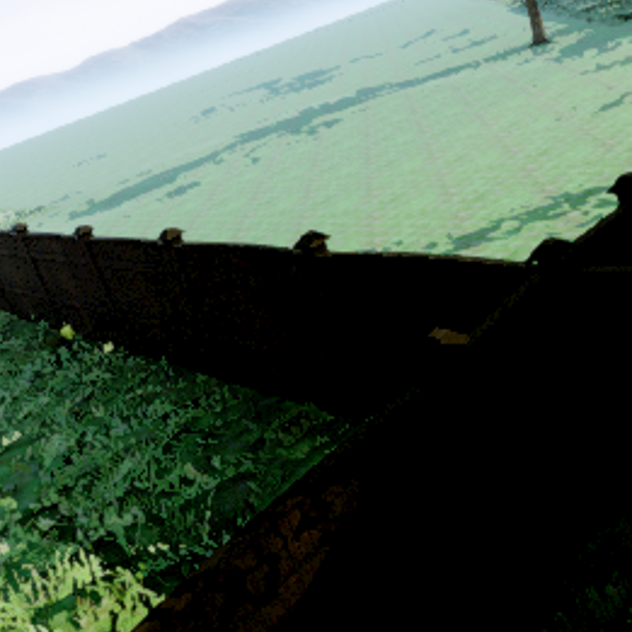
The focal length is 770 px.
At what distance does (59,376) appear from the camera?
1486 centimetres

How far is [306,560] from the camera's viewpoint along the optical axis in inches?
198

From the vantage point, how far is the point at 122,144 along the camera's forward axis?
2046 inches

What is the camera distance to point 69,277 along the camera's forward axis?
15.5 metres

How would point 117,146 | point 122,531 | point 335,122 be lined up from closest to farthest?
point 122,531 → point 335,122 → point 117,146

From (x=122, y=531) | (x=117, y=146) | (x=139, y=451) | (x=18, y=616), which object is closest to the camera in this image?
(x=18, y=616)

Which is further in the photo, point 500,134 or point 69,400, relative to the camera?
point 500,134

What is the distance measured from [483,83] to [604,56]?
14.9 feet

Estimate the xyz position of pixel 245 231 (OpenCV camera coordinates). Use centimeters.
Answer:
(-179, -230, 1997)

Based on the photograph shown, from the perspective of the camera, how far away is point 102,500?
33.8ft

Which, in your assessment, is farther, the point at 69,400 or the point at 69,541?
the point at 69,400

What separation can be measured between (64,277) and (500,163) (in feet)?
32.8

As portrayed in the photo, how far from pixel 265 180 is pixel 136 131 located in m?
35.1

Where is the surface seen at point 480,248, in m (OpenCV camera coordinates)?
(2.93, -1.28, 13.67)

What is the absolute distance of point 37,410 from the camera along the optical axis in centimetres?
1392

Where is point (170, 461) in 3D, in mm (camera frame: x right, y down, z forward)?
(-1853, 1754, 10582)

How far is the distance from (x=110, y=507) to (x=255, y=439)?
6.25 ft

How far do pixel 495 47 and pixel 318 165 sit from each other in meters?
17.0

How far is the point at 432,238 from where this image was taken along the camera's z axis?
49.0 feet

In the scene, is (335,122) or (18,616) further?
(335,122)

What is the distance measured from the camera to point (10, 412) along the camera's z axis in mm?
13931

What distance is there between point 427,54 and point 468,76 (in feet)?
43.3

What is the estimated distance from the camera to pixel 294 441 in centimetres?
1017
